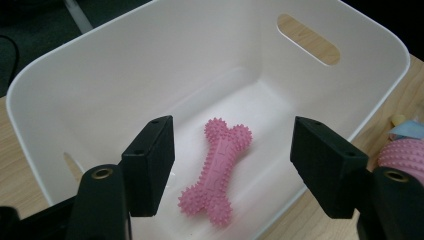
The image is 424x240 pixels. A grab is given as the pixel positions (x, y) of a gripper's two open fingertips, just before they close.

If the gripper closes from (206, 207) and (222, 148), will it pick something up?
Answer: No

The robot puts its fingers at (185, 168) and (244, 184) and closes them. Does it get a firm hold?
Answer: Yes

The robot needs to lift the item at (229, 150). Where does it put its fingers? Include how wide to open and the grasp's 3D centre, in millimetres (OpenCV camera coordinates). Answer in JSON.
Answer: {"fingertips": [[195, 162], [238, 177]], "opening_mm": 53, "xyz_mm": [5, 58, 256]}

